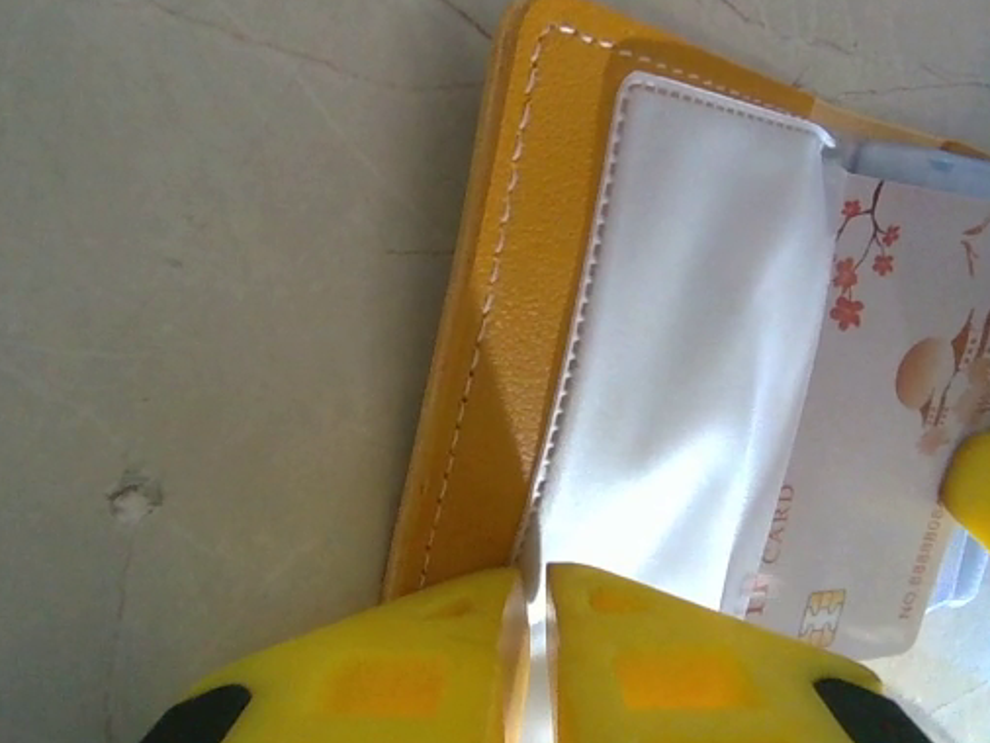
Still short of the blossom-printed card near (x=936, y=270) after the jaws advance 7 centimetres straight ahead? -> No.
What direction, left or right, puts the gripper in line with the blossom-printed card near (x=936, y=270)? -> Right.
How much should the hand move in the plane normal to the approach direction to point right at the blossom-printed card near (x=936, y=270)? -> Right: 6.6 centimetres; up: 2.5 centimetres.
